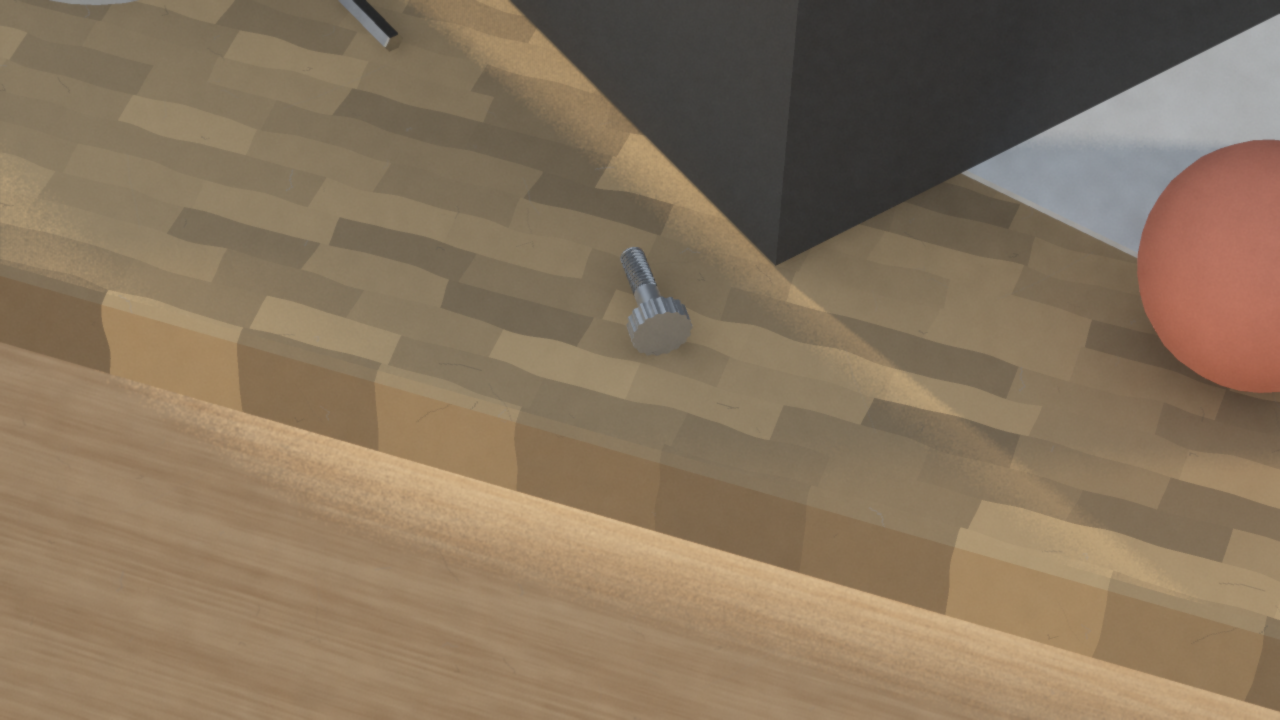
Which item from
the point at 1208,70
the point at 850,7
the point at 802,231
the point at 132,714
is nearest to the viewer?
the point at 850,7

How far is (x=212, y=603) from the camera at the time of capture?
148.0cm

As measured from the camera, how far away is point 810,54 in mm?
702

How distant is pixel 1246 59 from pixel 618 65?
0.161 m

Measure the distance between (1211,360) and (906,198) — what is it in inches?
3.80

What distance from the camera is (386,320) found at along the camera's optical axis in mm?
735

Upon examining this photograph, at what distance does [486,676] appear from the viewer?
1456mm

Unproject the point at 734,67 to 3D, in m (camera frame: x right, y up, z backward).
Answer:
(0.022, 0.067, -0.723)

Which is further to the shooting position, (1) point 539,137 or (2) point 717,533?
(1) point 539,137

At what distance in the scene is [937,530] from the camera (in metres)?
0.697

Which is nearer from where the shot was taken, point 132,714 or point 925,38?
point 925,38

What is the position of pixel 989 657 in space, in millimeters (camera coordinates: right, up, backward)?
(162, -138, -1472)

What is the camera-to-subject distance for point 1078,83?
2.547 ft

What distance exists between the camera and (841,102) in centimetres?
72.1

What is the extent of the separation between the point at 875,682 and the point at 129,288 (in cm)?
77.4

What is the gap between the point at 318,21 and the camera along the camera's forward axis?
80.3cm

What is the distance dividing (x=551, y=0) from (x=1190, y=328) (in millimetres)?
188

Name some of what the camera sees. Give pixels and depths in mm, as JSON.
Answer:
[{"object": "bolt", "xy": [653, 311], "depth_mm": 720}]
